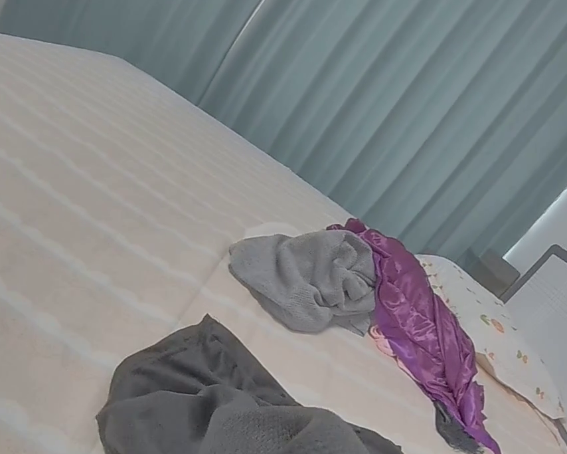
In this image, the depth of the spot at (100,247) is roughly 341 millimeters.
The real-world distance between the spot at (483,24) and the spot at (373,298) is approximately 1560 millimeters.
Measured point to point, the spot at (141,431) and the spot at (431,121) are 1670 millimeters apart.
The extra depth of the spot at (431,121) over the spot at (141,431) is 1359 millimeters.
